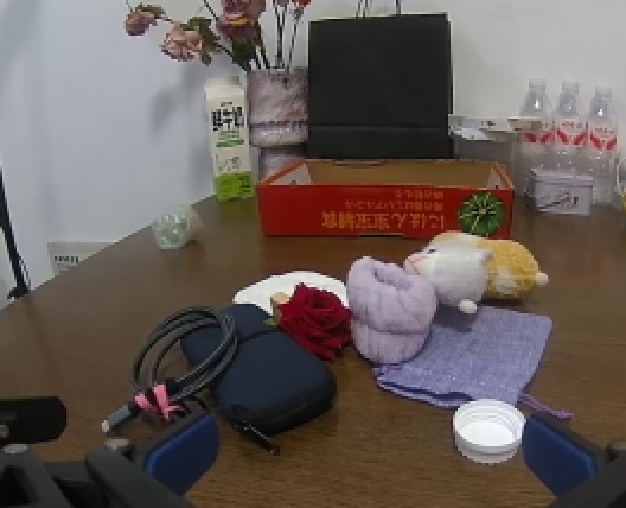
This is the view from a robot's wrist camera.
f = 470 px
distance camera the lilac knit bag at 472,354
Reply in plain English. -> The distance between the camera and the lilac knit bag at 472,354 comes out to 31.5 cm.
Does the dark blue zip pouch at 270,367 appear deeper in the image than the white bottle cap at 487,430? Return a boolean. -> true
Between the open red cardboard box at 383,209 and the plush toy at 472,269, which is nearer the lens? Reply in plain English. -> From the camera's viewpoint, the closer of the plush toy at 472,269 and the open red cardboard box at 383,209 is the plush toy.
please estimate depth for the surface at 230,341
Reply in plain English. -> Relative to the camera, the surface at 230,341 sits at a depth of 30.2 cm.
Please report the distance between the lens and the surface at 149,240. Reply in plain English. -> The z-distance from the camera to the surface at 149,240 is 67.6 cm.
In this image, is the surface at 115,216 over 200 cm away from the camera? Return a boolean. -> false
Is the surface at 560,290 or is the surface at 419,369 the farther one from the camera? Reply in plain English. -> Measured from the camera, the farther of the surface at 560,290 and the surface at 419,369 is the surface at 560,290.
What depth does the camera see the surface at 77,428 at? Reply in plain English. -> Measured from the camera, the surface at 77,428 is 27.6 cm away.
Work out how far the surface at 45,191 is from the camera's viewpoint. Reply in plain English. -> The surface at 45,191 lies at roughly 130.4 cm from the camera.
